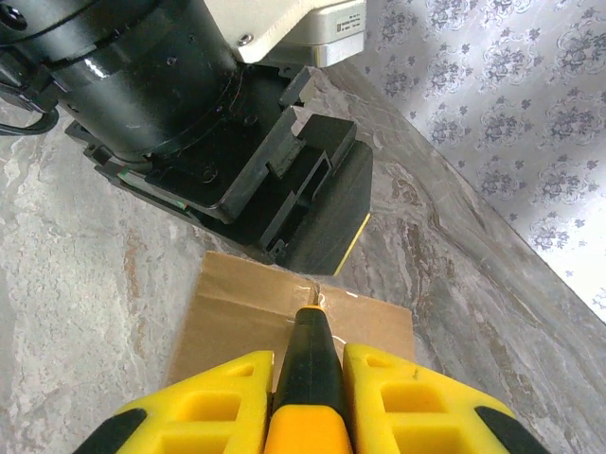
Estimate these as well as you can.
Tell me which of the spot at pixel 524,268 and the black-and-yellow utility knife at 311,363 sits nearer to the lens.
Looks like the black-and-yellow utility knife at 311,363.

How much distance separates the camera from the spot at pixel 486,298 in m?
About 0.491 metres from the camera.

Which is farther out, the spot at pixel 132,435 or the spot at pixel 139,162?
The spot at pixel 139,162 lies farther out.

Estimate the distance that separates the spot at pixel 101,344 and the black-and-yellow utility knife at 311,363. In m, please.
~0.292 metres

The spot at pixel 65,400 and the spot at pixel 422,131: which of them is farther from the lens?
The spot at pixel 422,131 is further.

